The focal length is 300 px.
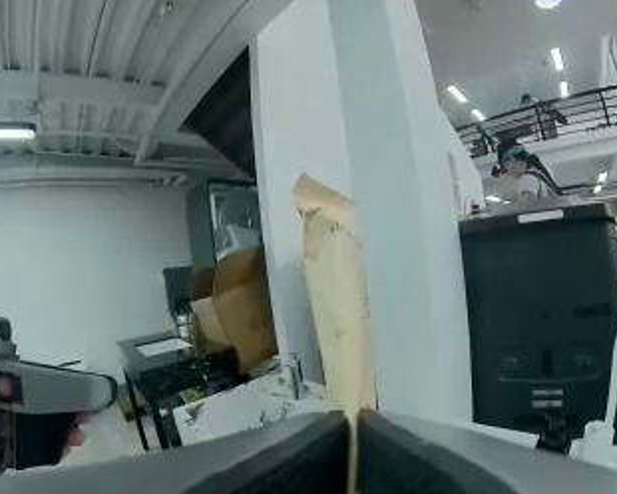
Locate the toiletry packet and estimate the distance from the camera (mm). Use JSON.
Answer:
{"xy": [339, 341], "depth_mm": 114}

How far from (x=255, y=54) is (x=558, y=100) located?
5.458 meters

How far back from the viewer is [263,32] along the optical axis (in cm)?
165.5

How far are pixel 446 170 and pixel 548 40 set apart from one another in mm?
5655

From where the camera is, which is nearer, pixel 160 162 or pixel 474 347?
pixel 474 347

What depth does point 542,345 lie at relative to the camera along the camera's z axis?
723mm

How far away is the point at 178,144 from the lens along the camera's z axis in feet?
10.090

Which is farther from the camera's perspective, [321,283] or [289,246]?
[289,246]

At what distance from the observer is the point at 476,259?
850 mm

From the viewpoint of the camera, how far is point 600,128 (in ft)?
11.512

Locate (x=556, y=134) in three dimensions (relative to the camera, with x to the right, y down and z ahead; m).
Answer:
(4.322, -2.107, 4.139)

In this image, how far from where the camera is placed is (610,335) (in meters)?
0.609

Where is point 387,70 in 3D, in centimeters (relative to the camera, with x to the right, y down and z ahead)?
(20.1, -48.3, 73.9)

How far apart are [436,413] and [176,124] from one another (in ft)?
9.812

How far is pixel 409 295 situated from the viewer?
0.734 m

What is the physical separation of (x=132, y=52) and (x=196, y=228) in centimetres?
144.6

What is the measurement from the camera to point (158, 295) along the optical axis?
3.629 m

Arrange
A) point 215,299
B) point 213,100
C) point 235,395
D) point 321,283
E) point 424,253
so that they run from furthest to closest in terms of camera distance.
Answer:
point 213,100, point 215,299, point 235,395, point 424,253, point 321,283
